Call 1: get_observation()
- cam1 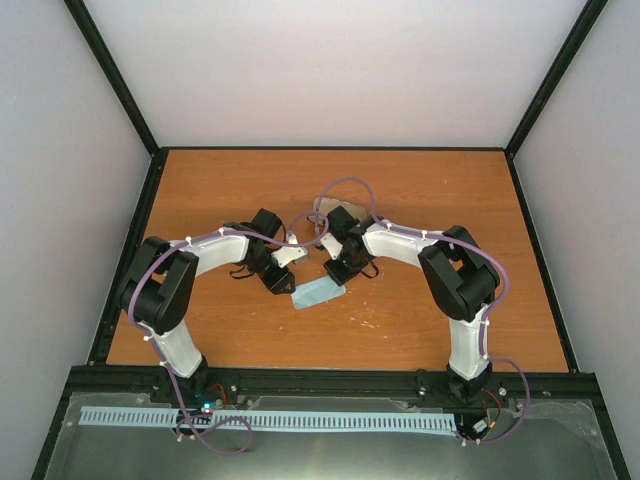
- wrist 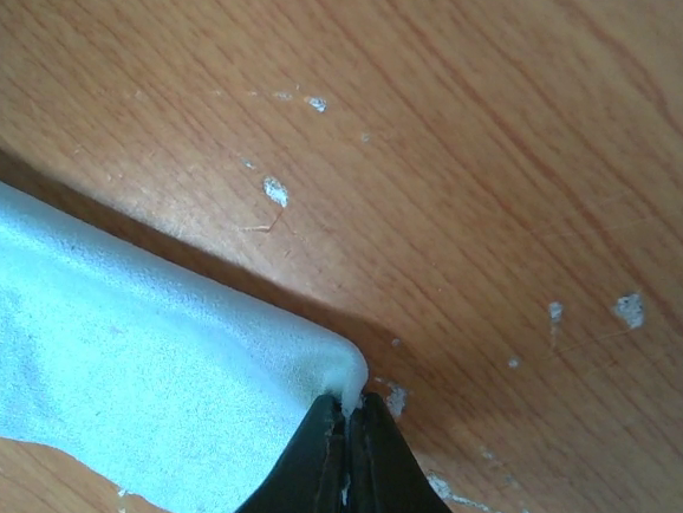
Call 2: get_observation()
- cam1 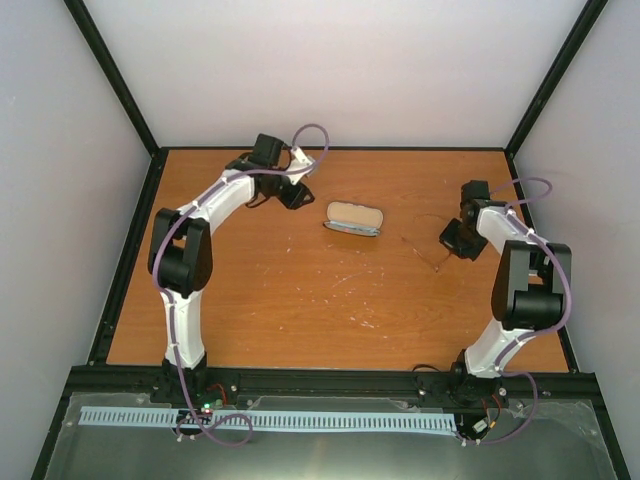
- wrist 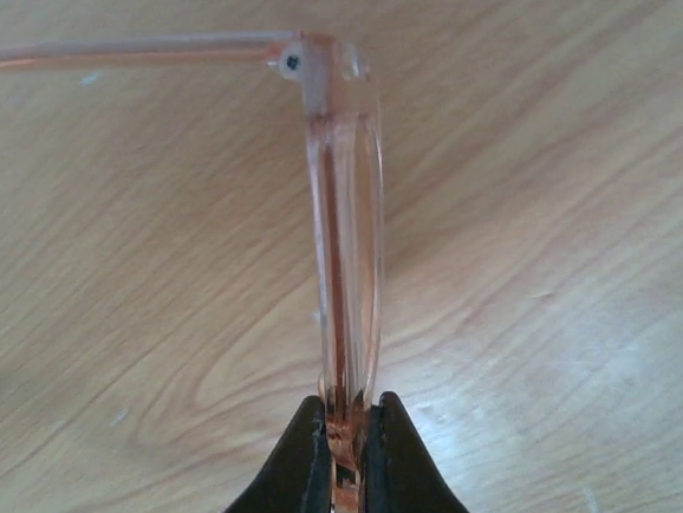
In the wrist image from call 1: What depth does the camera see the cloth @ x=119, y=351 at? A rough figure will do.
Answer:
The distance from the camera to the cloth @ x=119, y=351 is 105 millimeters.
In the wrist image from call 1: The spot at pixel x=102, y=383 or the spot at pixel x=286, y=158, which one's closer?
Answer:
Comparing the spot at pixel x=286, y=158 and the spot at pixel x=102, y=383, the smaller distance from the camera belongs to the spot at pixel x=286, y=158.
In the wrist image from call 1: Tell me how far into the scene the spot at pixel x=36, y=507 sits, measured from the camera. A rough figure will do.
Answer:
The distance between the lens and the spot at pixel x=36, y=507 is 125 millimeters.
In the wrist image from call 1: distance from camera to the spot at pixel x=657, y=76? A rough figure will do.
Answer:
Relative to the camera, the spot at pixel x=657, y=76 sits at a depth of 72 millimeters.
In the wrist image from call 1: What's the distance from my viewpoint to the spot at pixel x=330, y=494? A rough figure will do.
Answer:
Looking through the camera, the spot at pixel x=330, y=494 is about 64 millimeters away.
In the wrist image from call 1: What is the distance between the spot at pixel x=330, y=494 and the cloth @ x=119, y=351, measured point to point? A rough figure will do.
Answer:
The spot at pixel x=330, y=494 and the cloth @ x=119, y=351 are 64 millimeters apart.
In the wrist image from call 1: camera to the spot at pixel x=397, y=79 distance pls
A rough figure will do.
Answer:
The range from the camera to the spot at pixel x=397, y=79 is 80 millimeters.
